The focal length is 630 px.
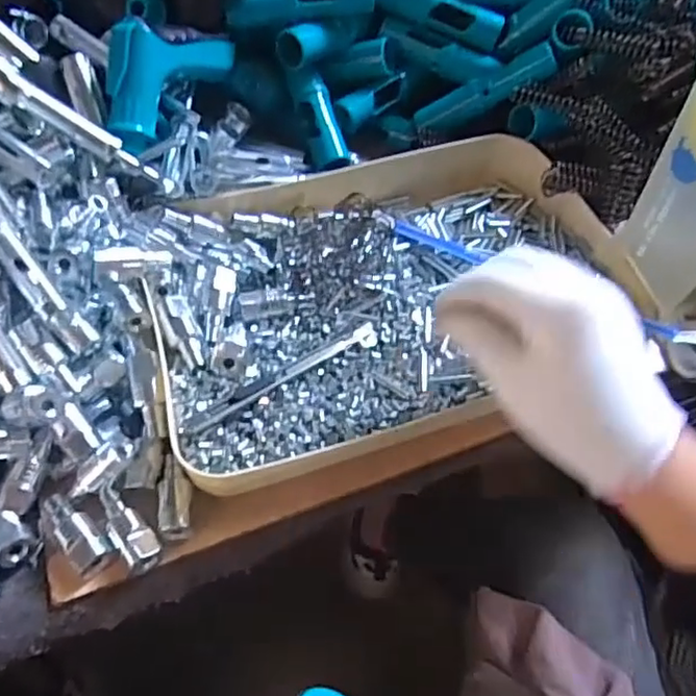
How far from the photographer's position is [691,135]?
0.363 m

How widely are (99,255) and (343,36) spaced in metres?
0.293

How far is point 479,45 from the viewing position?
21.44 inches

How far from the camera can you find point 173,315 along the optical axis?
0.412 metres

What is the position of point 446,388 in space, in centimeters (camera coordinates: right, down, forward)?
(6.1, 2.5, 39.2)

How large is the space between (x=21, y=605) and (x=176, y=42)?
1.263 feet

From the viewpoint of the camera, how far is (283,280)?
46.2 cm

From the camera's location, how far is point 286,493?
0.390 metres

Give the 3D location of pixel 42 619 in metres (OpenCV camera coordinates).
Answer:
(-0.171, 0.151, 0.354)

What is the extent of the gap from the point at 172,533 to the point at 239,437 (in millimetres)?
66

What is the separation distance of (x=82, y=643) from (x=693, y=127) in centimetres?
85.7

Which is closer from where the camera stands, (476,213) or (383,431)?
(383,431)

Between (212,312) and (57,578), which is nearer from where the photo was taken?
(57,578)

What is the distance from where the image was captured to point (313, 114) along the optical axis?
54.3 cm

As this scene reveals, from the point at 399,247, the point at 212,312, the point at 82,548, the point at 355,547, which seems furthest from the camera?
the point at 355,547

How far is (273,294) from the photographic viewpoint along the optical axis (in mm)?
457

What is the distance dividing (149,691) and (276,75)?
751 mm

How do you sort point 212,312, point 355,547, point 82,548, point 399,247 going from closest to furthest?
point 82,548, point 212,312, point 399,247, point 355,547

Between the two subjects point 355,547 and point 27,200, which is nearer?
point 27,200

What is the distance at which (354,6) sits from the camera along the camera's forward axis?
0.509 metres

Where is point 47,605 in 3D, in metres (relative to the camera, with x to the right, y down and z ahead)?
(-0.169, 0.145, 0.357)

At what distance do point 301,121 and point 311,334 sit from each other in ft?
0.743

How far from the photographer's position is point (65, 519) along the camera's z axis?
366 mm
